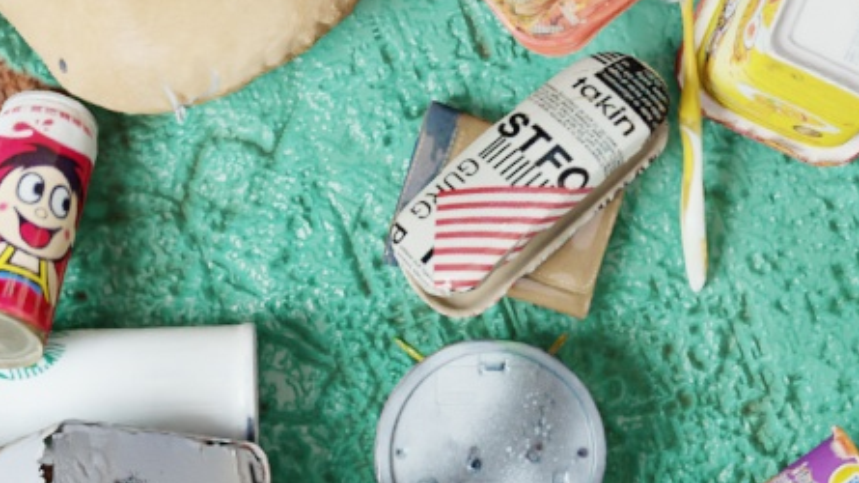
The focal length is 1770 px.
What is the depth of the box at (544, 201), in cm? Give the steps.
Edge pixels: (409, 284), (665, 83)
Real size ≈ 16.6 cm
Apparent size = √((665 − 409)² + (284 − 83)²) = 325 px
Distance = focal length × real size ÷ apparent size = 1770 × 16.6 ÷ 325 = 90.4 cm
